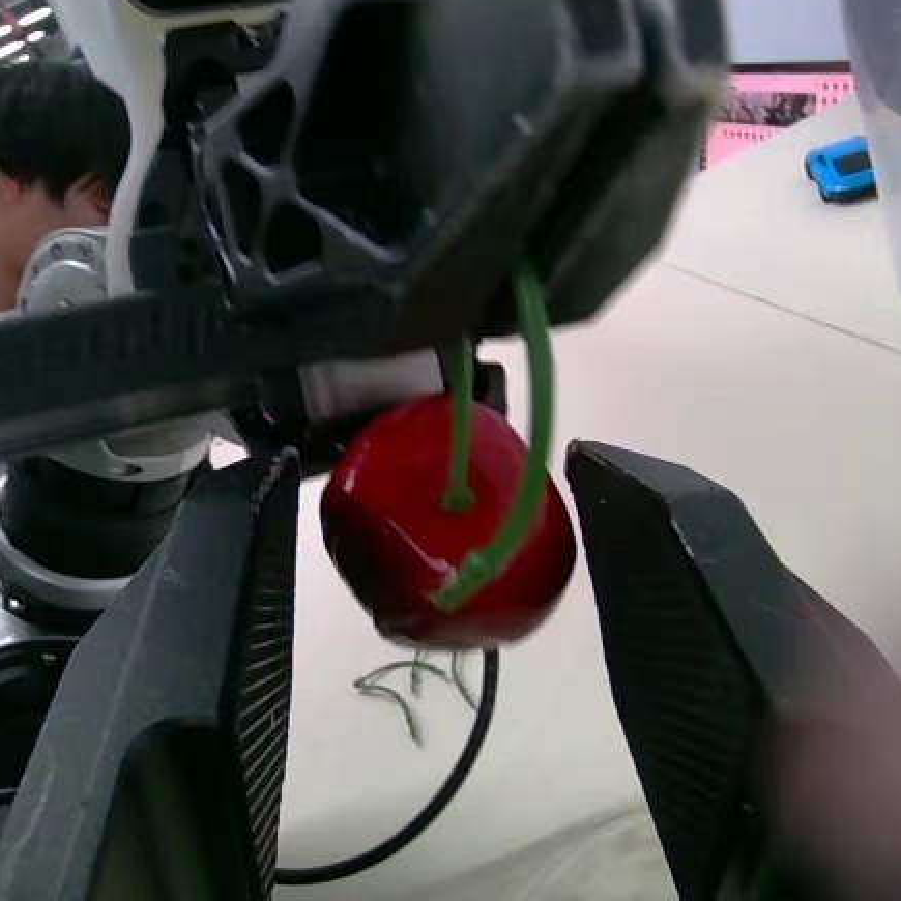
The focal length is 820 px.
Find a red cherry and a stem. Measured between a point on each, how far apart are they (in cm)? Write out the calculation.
Red cherry: at (396, 547), depth ≈ 8.5 cm
Stem: at (483, 564), depth ≈ 8.2 cm
Difference across the image ≈ 0.9 cm
Depth difference = 8.5 − 8.2 = 0.3 cm
Total distance = √(difference across the image² + depth difference²) = √(0.9² + 0.3²) = 0.9 cm
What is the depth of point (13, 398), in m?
0.093
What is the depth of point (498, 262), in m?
0.062
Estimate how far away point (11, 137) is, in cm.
81.4
